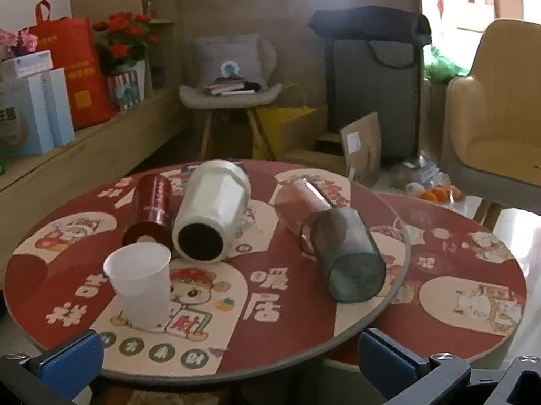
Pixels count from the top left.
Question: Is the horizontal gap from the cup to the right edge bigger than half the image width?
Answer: Yes.

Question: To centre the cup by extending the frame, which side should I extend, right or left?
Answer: Left.

